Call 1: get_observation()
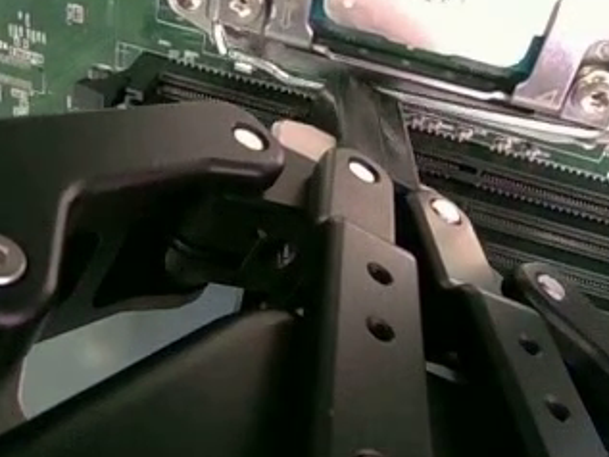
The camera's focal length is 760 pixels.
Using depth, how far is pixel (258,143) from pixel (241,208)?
about 1.1 centimetres

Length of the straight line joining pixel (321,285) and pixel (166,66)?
about 9.1 centimetres

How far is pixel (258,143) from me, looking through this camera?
about 11.6 centimetres

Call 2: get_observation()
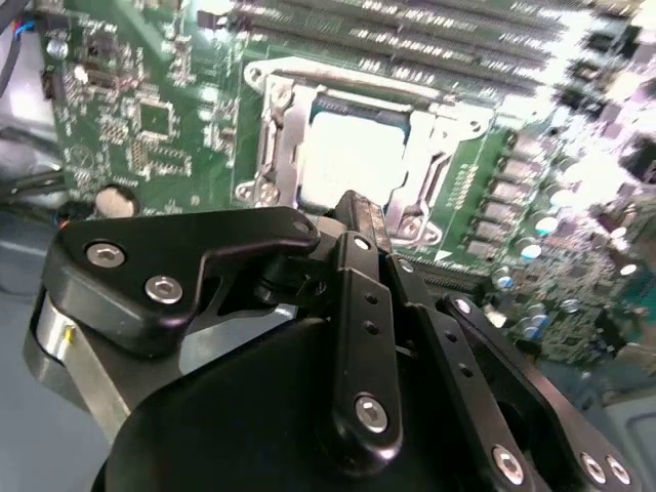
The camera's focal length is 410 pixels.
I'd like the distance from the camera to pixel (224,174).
about 19.9 centimetres

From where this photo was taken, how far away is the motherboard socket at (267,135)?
about 18.0 centimetres

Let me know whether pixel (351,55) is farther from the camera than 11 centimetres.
yes

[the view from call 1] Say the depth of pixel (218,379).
about 7.9 centimetres

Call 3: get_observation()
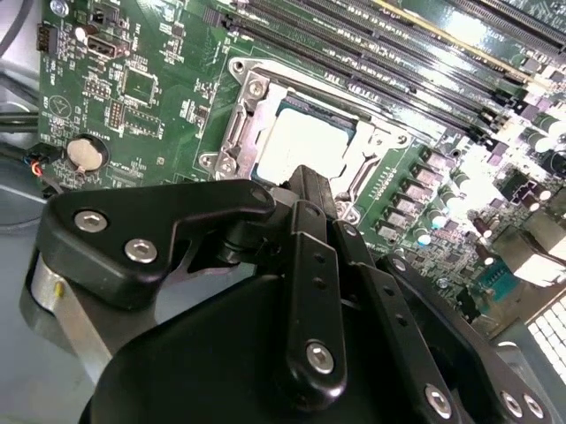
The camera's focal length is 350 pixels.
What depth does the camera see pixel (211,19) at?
about 14.9 centimetres

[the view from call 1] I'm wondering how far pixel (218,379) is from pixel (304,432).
about 1.3 centimetres

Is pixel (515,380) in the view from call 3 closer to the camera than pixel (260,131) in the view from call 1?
yes

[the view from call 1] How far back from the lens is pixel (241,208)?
about 11.1 centimetres

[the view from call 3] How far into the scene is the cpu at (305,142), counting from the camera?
about 18.8 centimetres

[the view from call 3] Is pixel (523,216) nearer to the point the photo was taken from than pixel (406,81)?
no

